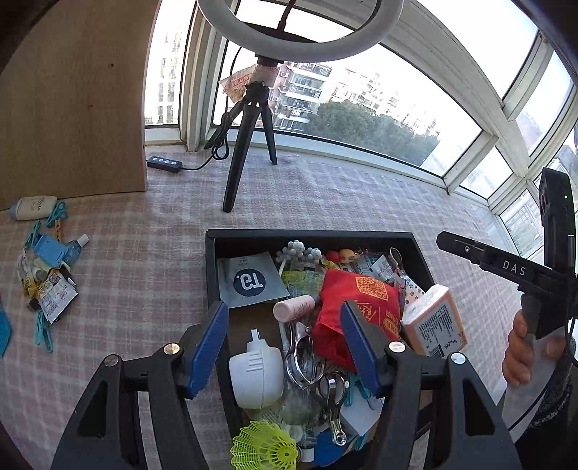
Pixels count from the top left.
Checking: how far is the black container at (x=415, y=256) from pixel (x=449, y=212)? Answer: I'd say 17.0 inches.
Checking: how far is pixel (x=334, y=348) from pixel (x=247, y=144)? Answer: I'd say 10.5 inches.
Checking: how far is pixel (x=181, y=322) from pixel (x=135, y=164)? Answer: I'd say 9.1 inches.
